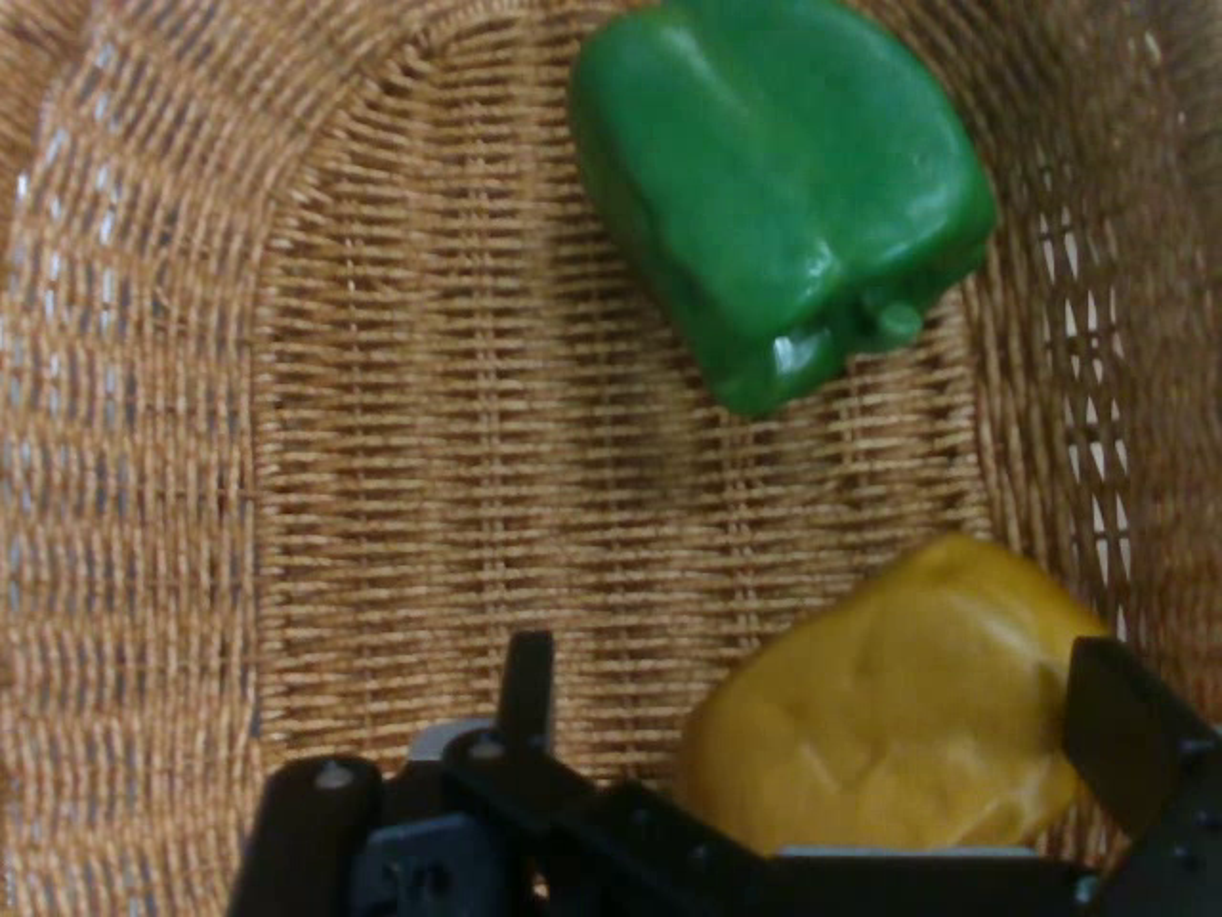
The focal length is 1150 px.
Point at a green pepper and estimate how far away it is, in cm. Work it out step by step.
Pixel: (783, 182)
Edges: (627, 256), (938, 81)
Apparent size = √((938 − 627)² + (256 − 81)²) = 357 px
Physical size ≈ 6.4 cm
Distance from the camera = focal length × physical size ÷ apparent size = 1150 × 6.4 ÷ 357 = 20.6 cm
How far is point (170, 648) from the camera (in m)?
0.254
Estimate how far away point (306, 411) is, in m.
0.272
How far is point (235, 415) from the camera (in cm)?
27.1
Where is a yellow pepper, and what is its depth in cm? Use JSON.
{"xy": [898, 705], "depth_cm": 19.0}
